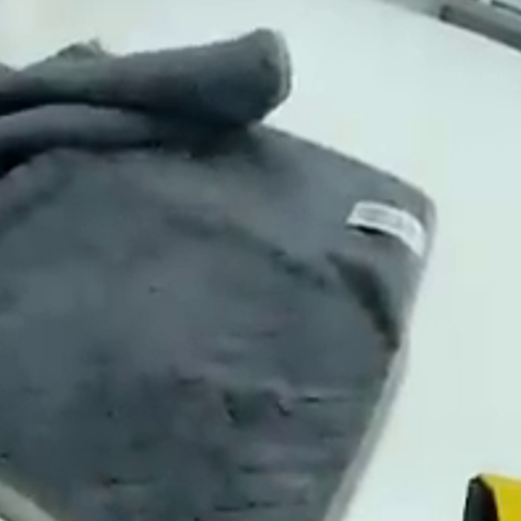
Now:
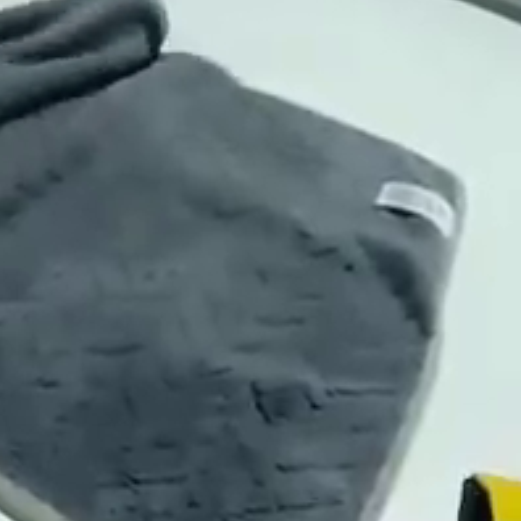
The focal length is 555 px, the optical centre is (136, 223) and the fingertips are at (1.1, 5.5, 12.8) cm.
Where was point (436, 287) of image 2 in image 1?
[403, 300]
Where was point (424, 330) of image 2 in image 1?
[391, 341]
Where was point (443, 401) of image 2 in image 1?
[408, 407]
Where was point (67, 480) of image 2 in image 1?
[50, 480]
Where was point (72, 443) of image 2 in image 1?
[56, 446]
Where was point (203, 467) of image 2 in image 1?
[177, 468]
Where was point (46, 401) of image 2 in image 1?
[31, 407]
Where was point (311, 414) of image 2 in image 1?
[280, 420]
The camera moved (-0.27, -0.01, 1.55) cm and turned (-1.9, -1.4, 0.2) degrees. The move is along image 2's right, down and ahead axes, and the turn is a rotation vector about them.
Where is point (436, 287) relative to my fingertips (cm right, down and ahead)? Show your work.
Match in image 1: (403, 300)
Lens distortion: too large to triangulate
Depth by eye ≈ 24.5 cm
Right of the camera ≈ 14.8 cm
Down from the camera ≈ 3.1 cm
From the fingertips = (right, down, depth) - fingertips = (14.8, 3.1, 24.5) - (1.1, 5.5, 12.8) = (13.7, -2.4, 11.7) cm
Would the fingertips close on that exact spot? no
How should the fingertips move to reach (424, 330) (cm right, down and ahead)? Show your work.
Match in image 1: (391, 341)
Lens distortion: too large to triangulate
Depth by eye ≈ 22.3 cm
Right of the camera ≈ 13.0 cm
Down from the camera ≈ 4.8 cm
From the fingertips = (right, down, depth) - fingertips = (13.0, 4.8, 22.3) - (1.1, 5.5, 12.8) = (11.9, -0.7, 9.5) cm
Would the fingertips close on that exact spot? no
